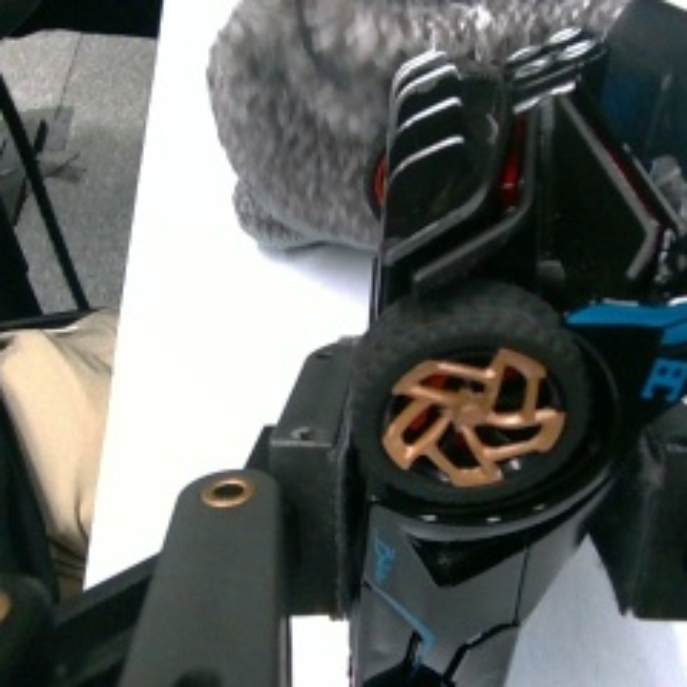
Which has more distance from the camera: the bronze-spoked wheel @ [470, 387] or the cloth @ [50, 362]?
The cloth
need width of the bronze-spoked wheel @ [470, 387]
0.028 m
What is the distance between the cloth @ [50, 362] and the bronze-spoked wheel @ [470, 387], measured point to point?
0.306 m
